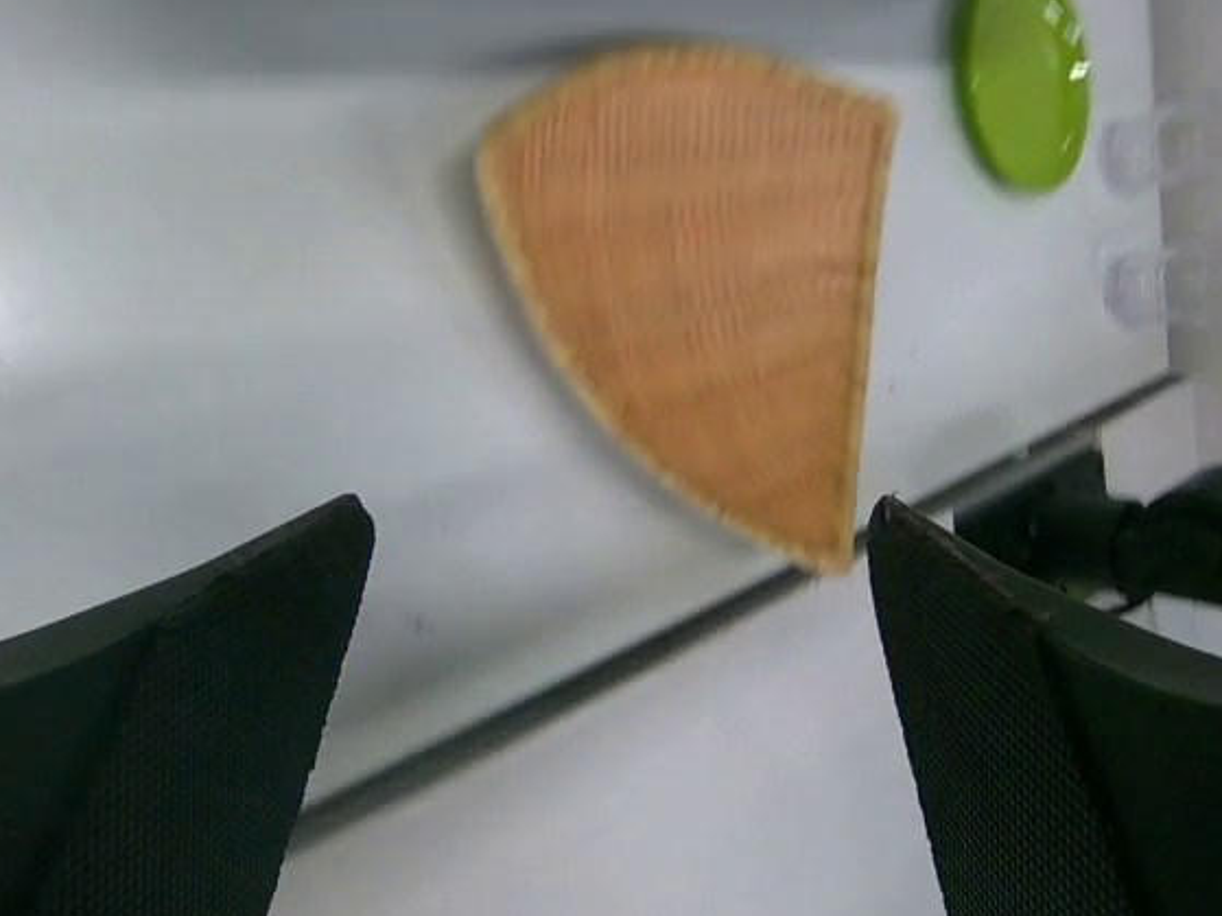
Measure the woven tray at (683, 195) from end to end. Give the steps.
Real span ≈ 17.9 cm
Opposite edges: (653, 468), (698, 46)
Span in the image = √((698 - 653)² + (468 - 46)²) = 424 px
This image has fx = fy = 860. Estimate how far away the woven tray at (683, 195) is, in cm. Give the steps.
Distance from the camera = focal length × real span / span in the image = 860 × 17.9 / 424 = 36.3 cm
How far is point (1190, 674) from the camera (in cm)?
7.3
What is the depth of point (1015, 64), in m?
0.555
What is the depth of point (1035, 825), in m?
0.082
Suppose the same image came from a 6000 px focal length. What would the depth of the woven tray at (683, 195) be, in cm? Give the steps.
Distance from the camera = focal length × real span / span in the image = 6000 × 17.9 / 424 = 253.3 cm
